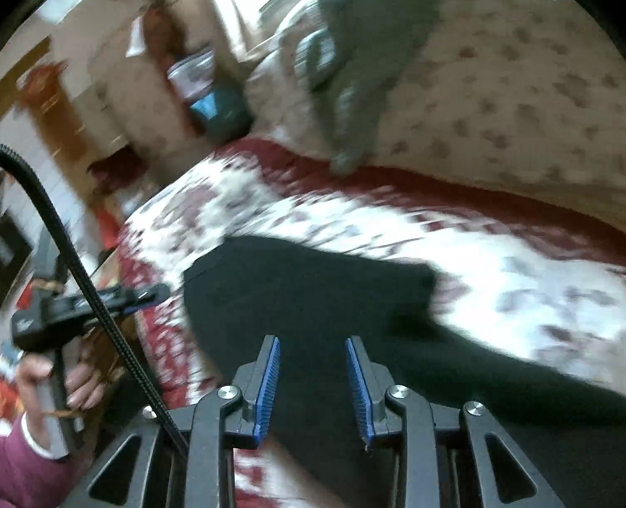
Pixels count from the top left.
which is deeper the surface at (472, 131) or the surface at (322, 474) Answer: Probably the surface at (472, 131).
For the surface at (343, 239) and the surface at (295, 491), whose distance to the camera is larger? Answer: I think the surface at (343, 239).
Between the surface at (115, 177) and the surface at (235, 232), what's closest to the camera? Answer: The surface at (235, 232) is nearer the lens.
Could you estimate how far the surface at (331, 330) is from the camera? Answer: Maybe 18.8 cm.
Find the real distance, not the image one, between the surface at (235, 232) and the surface at (322, 474). Answer: 45.7 cm
How far is it from the surface at (331, 330) over to the surface at (295, 491)? Answer: About 12.3 cm.
